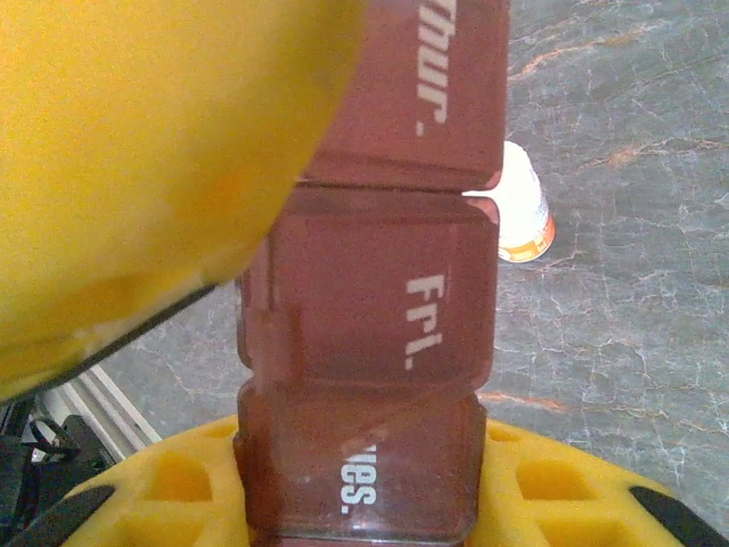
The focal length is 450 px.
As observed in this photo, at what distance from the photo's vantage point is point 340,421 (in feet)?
0.229

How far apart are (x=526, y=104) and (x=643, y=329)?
0.619ft

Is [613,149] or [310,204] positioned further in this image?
[613,149]

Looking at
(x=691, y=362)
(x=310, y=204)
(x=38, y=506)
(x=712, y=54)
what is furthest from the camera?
(x=38, y=506)

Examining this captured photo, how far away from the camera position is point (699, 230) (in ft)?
0.834

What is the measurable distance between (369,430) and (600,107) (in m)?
0.323

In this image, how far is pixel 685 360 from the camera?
236 millimetres

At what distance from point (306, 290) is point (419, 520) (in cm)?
4.2

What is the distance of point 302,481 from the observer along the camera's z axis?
7.1 cm

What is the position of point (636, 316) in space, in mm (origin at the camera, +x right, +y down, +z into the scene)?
(154, 27, 255)

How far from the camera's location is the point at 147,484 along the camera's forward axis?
0.064 m

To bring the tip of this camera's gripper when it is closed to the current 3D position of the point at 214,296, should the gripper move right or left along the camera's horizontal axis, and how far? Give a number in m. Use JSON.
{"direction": "left", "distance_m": 0.154}

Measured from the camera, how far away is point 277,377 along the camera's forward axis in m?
0.070

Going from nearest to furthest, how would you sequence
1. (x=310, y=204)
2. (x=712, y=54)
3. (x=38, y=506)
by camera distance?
(x=310, y=204)
(x=712, y=54)
(x=38, y=506)

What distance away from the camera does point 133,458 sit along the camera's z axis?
0.070m

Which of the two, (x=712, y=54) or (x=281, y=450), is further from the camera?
(x=712, y=54)

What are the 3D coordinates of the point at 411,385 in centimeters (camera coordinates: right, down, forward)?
(0.7, 1.8, 6.9)

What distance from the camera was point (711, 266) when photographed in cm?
24.5

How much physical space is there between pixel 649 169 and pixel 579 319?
0.351 ft

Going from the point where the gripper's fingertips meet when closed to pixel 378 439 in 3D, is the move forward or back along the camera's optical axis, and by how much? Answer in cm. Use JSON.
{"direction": "back", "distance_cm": 2.3}

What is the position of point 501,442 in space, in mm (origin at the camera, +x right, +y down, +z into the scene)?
(23, 30, 77)

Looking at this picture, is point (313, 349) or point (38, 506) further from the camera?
point (38, 506)

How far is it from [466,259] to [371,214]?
0.016 metres

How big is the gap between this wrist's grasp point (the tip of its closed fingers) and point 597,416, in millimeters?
205

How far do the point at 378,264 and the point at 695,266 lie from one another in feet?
0.849

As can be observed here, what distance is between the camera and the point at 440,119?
2.49 inches

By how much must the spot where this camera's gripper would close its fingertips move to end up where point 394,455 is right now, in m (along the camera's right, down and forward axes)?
(0.004, -0.006, -0.023)
